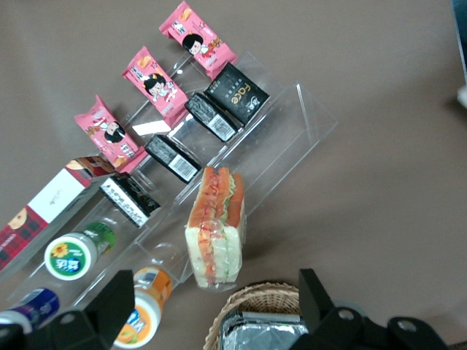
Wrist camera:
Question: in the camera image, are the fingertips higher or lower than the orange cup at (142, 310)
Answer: higher

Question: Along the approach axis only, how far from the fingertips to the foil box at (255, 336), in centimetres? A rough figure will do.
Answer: around 25 cm

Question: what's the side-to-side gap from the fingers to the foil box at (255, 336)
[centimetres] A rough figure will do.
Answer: right: 4 cm

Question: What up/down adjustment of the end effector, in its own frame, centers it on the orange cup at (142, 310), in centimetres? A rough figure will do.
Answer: down: 10 cm

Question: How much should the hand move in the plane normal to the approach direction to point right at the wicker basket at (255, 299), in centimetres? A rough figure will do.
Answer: right: 4 cm, down: 19 cm

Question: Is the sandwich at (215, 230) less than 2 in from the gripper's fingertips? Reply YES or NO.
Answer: NO

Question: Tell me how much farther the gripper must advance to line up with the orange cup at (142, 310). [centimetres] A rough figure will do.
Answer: around 11 cm

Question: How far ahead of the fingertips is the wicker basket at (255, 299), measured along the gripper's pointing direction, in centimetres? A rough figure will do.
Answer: around 29 cm

